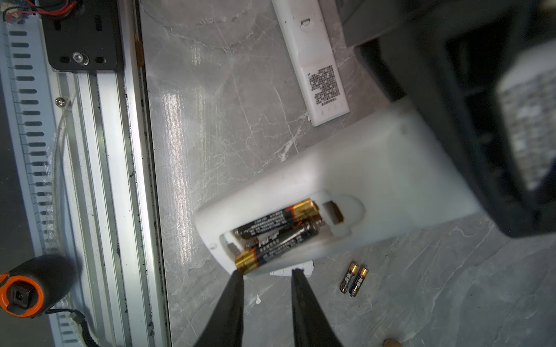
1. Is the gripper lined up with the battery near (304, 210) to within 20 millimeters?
No
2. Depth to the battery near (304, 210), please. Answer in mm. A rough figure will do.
Approximately 83 millimeters
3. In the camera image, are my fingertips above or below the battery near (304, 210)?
Below
